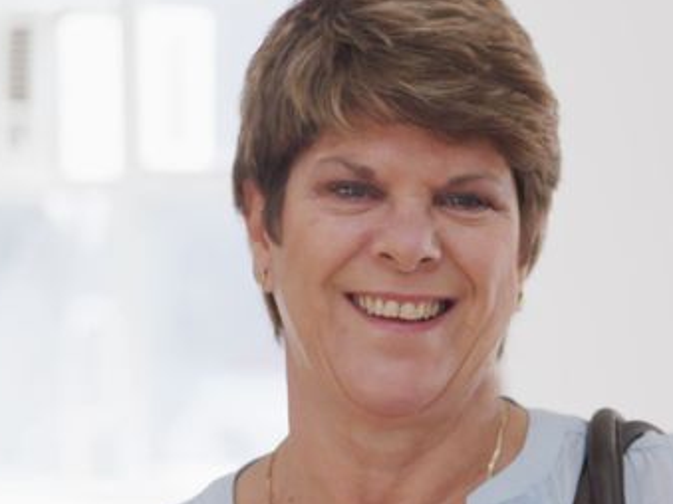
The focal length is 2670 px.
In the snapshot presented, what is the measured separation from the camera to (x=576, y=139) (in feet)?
24.2

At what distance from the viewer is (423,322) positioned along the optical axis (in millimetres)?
1764

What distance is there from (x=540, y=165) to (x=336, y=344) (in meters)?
0.18

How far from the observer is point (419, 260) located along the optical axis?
175 cm

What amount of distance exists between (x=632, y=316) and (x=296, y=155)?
219 inches

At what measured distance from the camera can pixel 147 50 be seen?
8.34 meters

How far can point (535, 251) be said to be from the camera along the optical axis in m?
1.88

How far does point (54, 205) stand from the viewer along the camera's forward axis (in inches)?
336

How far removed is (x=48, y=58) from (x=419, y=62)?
22.2 feet

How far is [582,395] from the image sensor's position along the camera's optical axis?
742 centimetres

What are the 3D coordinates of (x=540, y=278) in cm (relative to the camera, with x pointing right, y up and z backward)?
(56, -7, -738)

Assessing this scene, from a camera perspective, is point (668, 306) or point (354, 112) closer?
point (354, 112)

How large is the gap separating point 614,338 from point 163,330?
1703 mm

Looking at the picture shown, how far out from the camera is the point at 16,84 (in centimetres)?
843

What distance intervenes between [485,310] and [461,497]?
0.44ft

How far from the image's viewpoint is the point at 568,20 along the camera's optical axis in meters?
7.40

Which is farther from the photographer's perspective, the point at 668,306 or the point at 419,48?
the point at 668,306

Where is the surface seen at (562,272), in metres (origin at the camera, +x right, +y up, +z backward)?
(0.63, -0.06, -7.40)

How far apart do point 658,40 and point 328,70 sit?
18.3 feet

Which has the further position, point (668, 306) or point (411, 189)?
point (668, 306)

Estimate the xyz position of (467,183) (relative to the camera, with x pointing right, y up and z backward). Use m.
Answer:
(0.09, 0.05, -1.77)
